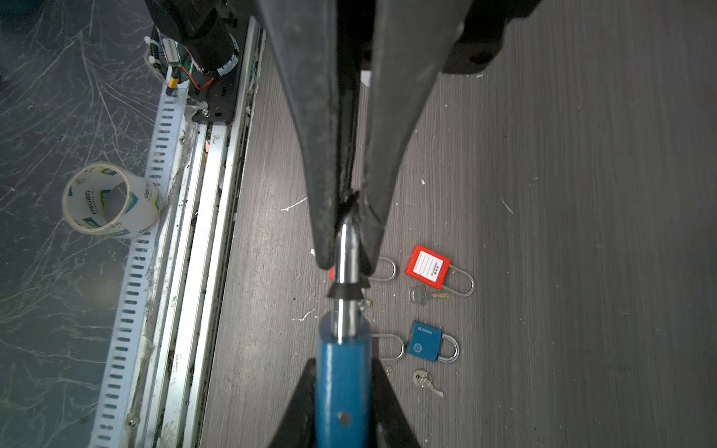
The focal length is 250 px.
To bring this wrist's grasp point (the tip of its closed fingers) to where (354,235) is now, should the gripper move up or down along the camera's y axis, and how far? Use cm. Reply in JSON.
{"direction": "up", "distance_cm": 4.8}

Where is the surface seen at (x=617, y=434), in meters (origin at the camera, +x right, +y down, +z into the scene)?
(0.327, 0.232, 0.299)

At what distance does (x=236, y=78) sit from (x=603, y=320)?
1.934 ft

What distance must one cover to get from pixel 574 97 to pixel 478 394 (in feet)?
1.343

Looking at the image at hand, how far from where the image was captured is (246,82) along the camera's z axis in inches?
15.11

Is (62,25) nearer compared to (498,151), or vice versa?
(498,151)

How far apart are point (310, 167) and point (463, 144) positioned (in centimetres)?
35.8

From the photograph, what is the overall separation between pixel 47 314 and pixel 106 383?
12.5 cm

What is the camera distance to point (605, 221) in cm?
33.5

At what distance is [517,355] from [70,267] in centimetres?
60.6

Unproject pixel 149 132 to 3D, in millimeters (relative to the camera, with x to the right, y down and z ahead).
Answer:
(-289, -131, 373)

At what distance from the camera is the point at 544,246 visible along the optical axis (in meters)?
0.333

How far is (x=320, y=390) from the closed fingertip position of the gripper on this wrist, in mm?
35

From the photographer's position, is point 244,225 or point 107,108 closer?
point 244,225

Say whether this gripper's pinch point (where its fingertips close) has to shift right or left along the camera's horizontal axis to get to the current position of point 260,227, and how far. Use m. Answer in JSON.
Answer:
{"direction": "left", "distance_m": 0.116}

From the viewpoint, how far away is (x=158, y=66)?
1.266ft

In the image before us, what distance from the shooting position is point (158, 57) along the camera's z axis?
1.277 feet

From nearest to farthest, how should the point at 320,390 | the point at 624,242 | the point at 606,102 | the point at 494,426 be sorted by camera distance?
the point at 320,390
the point at 494,426
the point at 624,242
the point at 606,102

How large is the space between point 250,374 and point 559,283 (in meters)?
0.417

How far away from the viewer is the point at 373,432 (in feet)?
0.201

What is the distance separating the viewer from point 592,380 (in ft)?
1.011

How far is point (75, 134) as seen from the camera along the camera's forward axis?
377mm

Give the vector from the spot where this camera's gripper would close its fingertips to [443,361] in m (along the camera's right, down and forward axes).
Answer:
(0.126, 0.110, 0.223)

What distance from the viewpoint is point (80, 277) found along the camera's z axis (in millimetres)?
344

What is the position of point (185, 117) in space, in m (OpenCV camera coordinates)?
(-0.233, -0.150, 0.369)

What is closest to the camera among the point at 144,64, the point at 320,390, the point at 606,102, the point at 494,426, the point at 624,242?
the point at 320,390

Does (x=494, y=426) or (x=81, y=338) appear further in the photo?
(x=81, y=338)
